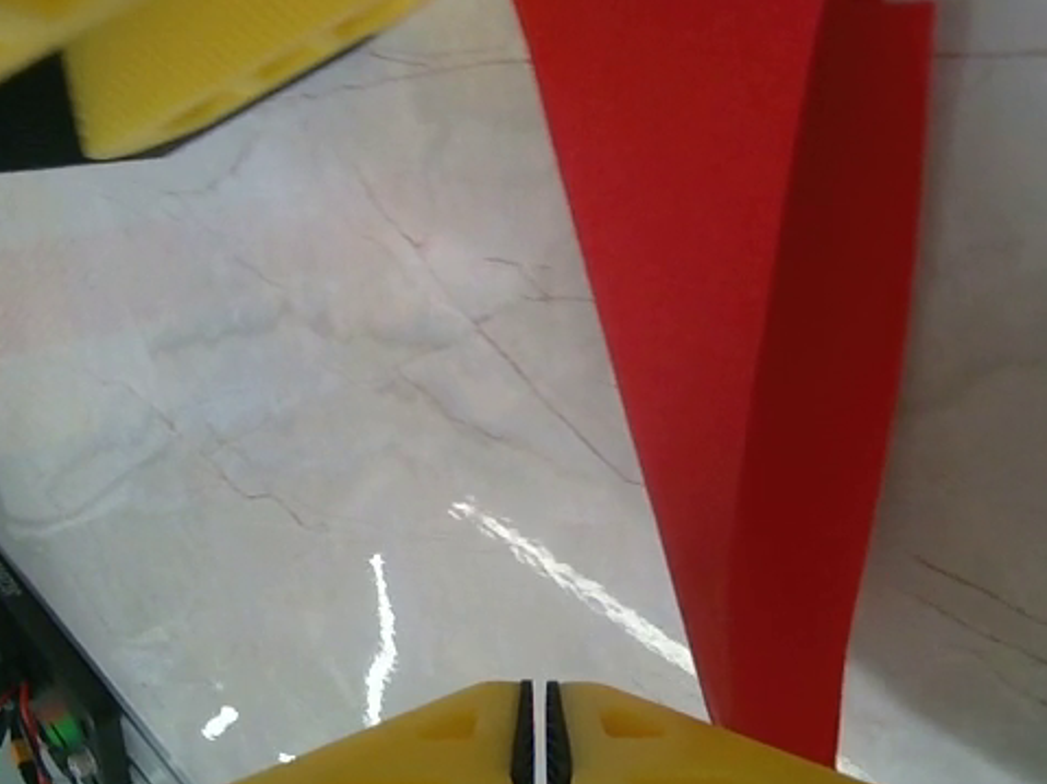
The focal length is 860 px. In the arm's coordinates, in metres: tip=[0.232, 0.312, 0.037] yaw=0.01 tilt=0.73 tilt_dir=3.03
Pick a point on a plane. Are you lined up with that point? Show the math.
Plane: at (744, 311)
Spot straight below the gripper: (680, 608)
Gap right in the image ≈ 0.007 m
Gap up in the image ≈ 0.042 m
Image right, in the arm's axes = (cos(yaw), sin(yaw)) = (cos(0.01), sin(0.01)) = (1.000, 0.010)
Image up, in the arm's axes = (-sin(yaw), cos(yaw)) = (-0.010, 1.000)
Move = gap right * image right + gap up * image up = 0.007 * (1.000, 0.010) + 0.042 * (-0.010, 1.000) = (0.007, 0.042) m
Target = tip + move = (0.232, 0.312) + (0.007, 0.042) = (0.239, 0.354) m
Length of the move = sqrt(0.007^2 + 0.042^2) = 0.043 m
Lined up (within 0.02 m)? 0.043 >= 0.02, so no
